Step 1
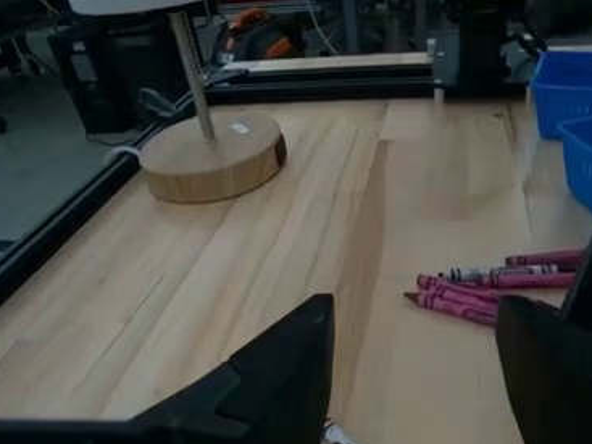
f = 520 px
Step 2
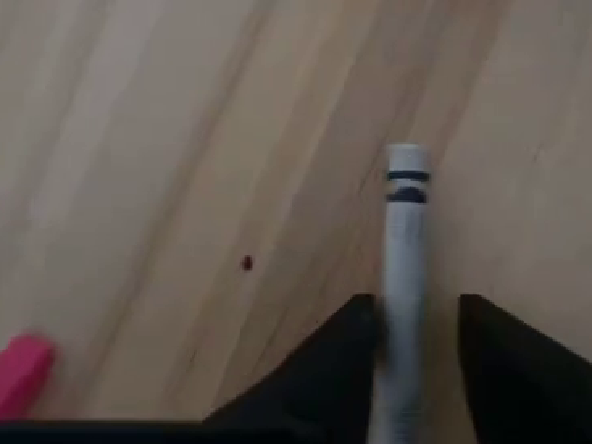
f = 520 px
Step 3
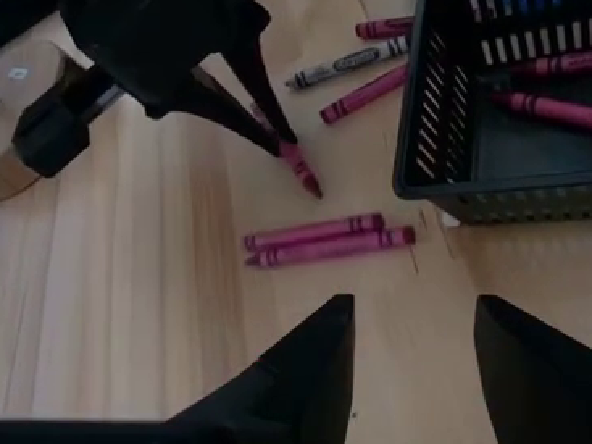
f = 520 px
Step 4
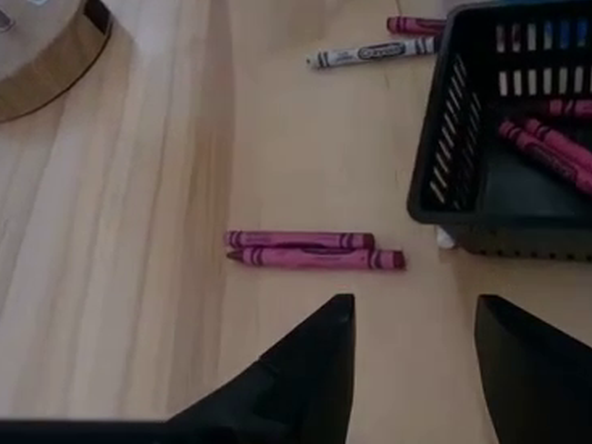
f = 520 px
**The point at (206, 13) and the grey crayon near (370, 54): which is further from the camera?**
point at (206, 13)

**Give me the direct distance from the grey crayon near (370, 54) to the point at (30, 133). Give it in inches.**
10.4

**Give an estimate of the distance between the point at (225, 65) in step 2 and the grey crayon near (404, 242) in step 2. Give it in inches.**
2.2

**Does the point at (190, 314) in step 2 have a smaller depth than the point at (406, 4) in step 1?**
yes

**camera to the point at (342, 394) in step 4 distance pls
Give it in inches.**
3.4

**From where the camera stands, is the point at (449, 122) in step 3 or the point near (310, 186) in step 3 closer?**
point at (449, 122) in step 3

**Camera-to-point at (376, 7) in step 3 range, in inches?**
12.8

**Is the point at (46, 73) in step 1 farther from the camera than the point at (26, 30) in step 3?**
yes

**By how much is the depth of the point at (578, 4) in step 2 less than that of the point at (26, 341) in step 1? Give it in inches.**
10.7

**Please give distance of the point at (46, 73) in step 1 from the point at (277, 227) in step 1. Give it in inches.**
175.6

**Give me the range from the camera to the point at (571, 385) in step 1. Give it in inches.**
2.8

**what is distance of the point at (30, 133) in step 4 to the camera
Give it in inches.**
16.4

